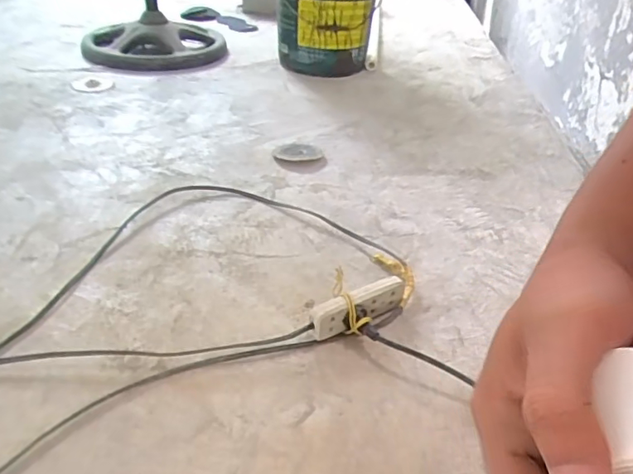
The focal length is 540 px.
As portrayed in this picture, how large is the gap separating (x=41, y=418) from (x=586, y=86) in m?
1.660

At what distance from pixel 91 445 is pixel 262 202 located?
1.627 feet

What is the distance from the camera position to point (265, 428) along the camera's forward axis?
0.562m

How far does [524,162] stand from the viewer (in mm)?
1127

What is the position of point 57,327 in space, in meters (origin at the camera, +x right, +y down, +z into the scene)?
(-0.316, 0.111, 0.653)

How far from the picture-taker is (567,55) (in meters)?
1.766

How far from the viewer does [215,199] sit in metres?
0.920

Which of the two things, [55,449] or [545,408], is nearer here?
[545,408]

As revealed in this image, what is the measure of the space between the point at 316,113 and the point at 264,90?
0.164 m

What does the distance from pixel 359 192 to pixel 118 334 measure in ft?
1.648

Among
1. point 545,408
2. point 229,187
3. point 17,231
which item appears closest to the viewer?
point 545,408

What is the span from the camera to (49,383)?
0.586m

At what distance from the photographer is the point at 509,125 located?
1.311 m

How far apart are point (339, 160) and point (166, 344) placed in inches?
22.59

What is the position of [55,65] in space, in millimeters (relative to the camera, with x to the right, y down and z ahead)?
(-690, -455, 1418)

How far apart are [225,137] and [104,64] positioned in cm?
54.9

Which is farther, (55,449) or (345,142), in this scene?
(345,142)

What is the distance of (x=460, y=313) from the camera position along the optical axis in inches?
29.01

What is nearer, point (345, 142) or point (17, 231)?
point (17, 231)

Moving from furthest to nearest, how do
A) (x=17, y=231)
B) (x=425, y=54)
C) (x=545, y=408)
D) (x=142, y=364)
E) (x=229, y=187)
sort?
(x=425, y=54)
(x=229, y=187)
(x=17, y=231)
(x=142, y=364)
(x=545, y=408)

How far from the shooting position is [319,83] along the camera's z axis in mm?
1438

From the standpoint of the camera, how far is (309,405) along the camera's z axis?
588mm

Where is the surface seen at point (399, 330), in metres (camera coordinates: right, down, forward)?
(0.108, 0.121, 0.695)
